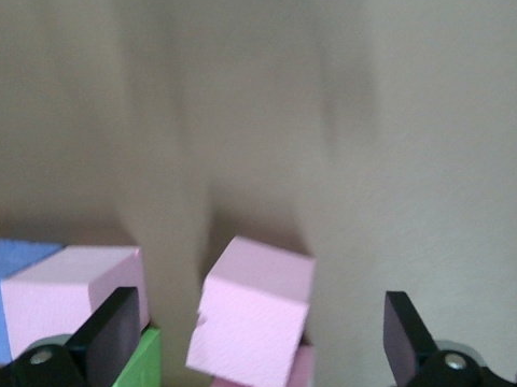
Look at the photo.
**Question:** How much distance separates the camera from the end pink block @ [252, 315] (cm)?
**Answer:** 22.9

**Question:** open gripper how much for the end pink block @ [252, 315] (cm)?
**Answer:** 5.9

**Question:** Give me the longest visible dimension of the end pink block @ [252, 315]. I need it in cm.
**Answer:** 8.5

